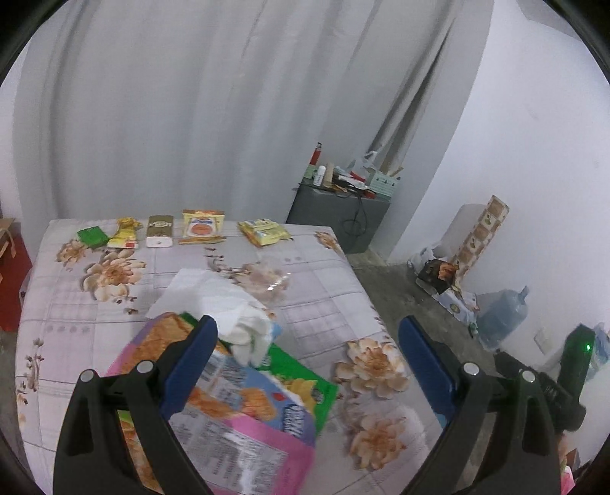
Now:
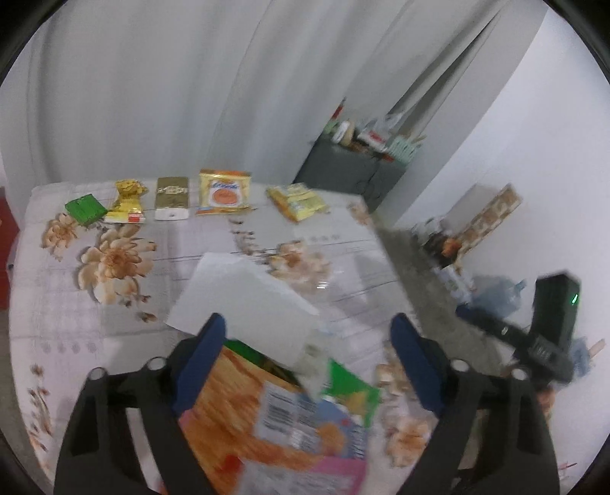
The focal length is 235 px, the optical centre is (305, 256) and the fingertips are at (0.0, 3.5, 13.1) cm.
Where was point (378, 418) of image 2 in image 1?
[335, 412]
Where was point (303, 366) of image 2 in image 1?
[240, 341]
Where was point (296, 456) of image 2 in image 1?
[213, 403]
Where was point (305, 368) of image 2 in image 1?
[241, 342]
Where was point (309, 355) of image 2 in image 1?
[249, 335]
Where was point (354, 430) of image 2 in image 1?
[289, 407]
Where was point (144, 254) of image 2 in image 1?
[136, 269]
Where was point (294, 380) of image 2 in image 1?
[228, 348]
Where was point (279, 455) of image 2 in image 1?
[196, 397]
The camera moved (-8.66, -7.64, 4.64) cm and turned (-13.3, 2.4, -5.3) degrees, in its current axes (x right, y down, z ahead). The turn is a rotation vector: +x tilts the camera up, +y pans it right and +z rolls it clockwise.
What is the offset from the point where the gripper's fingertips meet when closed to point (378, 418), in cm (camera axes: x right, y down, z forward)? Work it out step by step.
Same point in image 1: (335, 412)
Lens distortion: too large to triangulate
Estimated depth ≈ 25.2 cm
Right of the camera ≈ 10.0 cm
Down from the camera ≈ 22.0 cm
Offset = (right, down, depth) − fingertips = (10.0, 22.0, 25.2) − (0.0, 3.5, 13.1) = (10.0, 18.5, 12.1) cm
Would closing now pinch that exact spot? no
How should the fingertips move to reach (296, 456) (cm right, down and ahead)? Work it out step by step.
Same point in image 1: (213, 403)
Lens distortion: too large to triangulate
Estimated depth ≈ 13.0 cm
Right of the camera ≈ -0.7 cm
Down from the camera ≈ 15.2 cm
Offset = (right, down, depth) − fingertips = (-0.7, 15.2, 13.0) − (0.0, 3.5, 13.1) = (-0.7, 11.7, -0.1) cm
Would closing now pinch that exact spot? no
